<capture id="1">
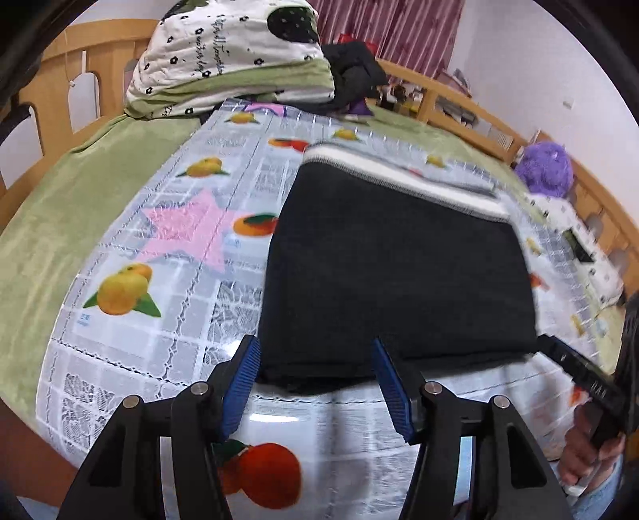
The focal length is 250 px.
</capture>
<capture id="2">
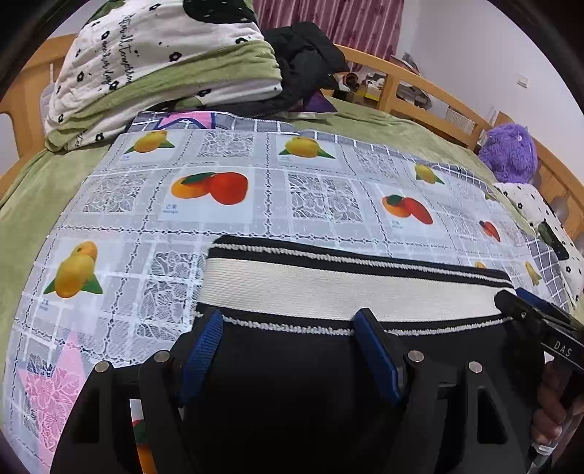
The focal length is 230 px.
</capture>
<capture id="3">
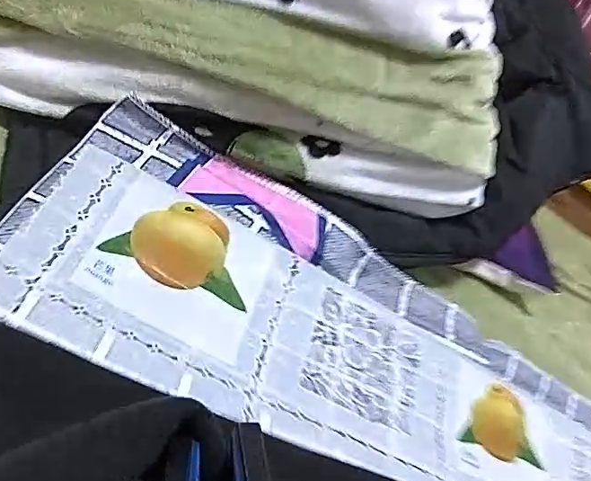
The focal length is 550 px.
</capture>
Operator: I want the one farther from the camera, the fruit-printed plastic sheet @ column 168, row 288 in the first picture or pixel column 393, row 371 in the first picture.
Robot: the fruit-printed plastic sheet @ column 168, row 288 in the first picture
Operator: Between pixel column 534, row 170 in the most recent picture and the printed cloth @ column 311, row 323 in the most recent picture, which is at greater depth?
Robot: pixel column 534, row 170 in the most recent picture
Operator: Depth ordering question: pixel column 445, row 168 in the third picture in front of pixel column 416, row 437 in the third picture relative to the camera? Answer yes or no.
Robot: no
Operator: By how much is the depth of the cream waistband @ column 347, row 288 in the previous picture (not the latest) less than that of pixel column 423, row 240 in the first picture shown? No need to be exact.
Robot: 13 cm
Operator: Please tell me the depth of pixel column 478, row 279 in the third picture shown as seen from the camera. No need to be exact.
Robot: 54 cm
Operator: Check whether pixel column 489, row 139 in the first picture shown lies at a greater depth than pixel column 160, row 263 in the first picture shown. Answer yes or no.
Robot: yes
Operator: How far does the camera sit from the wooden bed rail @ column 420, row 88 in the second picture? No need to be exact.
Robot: 65 cm
